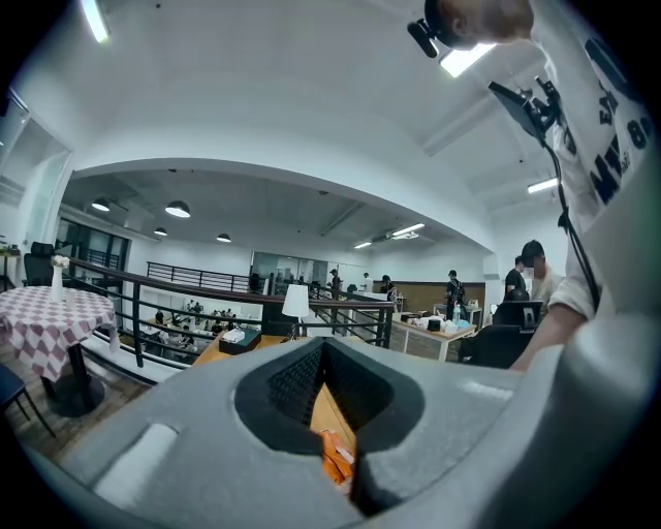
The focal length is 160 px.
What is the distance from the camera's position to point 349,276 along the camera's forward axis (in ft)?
18.763

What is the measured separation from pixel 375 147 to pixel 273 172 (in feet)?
4.555

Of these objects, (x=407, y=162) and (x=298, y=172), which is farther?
(x=407, y=162)

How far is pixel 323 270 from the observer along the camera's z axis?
6.082 m

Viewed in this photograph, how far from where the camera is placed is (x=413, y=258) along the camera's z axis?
16.894 ft

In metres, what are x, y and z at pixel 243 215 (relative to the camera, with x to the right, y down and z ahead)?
(-3.200, -1.781, 5.345)

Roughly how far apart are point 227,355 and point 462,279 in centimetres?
538.8

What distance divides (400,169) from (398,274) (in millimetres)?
4380

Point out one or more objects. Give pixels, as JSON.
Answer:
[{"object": "packet", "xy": [333, 460]}]

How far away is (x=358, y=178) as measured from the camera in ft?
5.167

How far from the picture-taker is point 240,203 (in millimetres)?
4545

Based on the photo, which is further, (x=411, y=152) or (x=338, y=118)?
(x=411, y=152)

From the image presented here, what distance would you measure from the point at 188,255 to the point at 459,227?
8.195 meters

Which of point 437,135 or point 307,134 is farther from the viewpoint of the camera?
point 437,135

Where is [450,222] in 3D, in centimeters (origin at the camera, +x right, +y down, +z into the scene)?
(196.0, -63.8, 207.7)

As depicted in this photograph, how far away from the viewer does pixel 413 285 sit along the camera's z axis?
5.118 metres

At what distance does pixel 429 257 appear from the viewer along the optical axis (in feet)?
15.403

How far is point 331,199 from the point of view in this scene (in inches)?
172.60
